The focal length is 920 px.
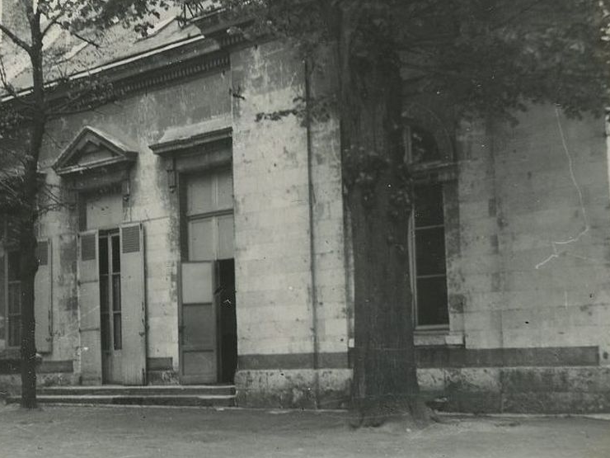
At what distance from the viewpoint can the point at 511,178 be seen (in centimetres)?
1190

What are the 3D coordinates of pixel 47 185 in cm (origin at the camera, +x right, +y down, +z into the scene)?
(-495, -84, 1742)

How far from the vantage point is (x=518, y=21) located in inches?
390

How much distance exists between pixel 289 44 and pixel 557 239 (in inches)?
188

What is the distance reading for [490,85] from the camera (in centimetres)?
1060

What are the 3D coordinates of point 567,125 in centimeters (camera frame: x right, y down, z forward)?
(324, -128, 1147)

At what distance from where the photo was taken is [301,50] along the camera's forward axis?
1165 cm

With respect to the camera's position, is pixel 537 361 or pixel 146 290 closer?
pixel 537 361

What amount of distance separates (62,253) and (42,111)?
466 cm

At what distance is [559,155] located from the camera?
11514 mm

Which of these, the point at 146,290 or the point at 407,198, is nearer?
the point at 407,198

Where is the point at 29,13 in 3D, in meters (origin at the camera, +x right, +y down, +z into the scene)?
(-4.13, -3.22, 13.55)

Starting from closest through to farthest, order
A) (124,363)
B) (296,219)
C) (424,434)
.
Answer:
(424,434) < (296,219) < (124,363)

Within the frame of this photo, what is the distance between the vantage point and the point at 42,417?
1307cm

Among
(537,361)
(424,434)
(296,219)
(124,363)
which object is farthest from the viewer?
(124,363)

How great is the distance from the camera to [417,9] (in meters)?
10.5

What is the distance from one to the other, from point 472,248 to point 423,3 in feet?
11.2

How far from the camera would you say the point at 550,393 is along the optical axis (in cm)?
1134

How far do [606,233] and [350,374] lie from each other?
13.4 ft

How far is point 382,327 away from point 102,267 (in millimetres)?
8729

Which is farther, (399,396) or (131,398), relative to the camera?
(131,398)

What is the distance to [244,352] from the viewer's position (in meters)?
14.3

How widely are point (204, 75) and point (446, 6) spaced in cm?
608
